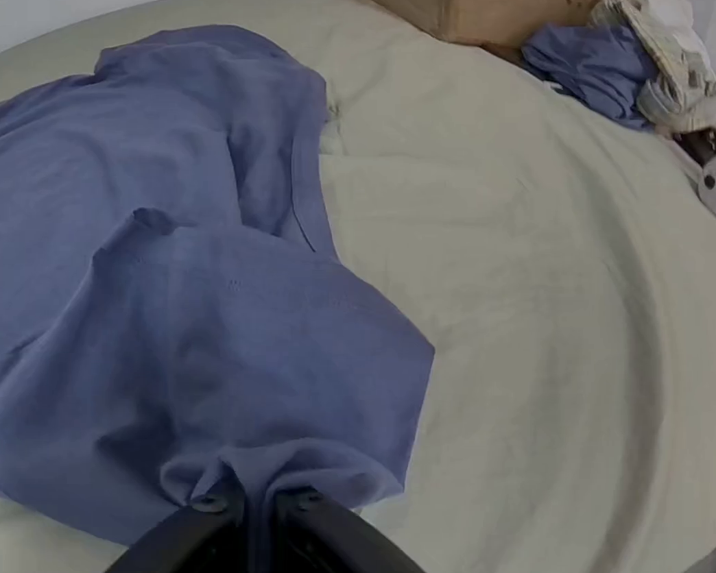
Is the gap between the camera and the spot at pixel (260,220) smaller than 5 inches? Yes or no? No.
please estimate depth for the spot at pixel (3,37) Roughly 602 millimeters.
